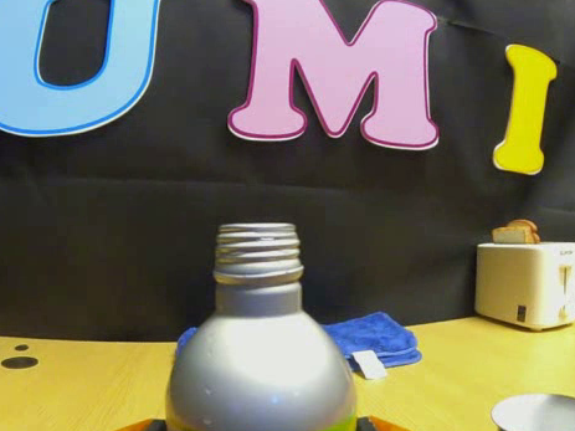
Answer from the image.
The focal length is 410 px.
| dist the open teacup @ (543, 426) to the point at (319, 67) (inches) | 21.5 |
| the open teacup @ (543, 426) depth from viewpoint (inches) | 7.4 |
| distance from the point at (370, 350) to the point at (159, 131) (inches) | 16.6 |
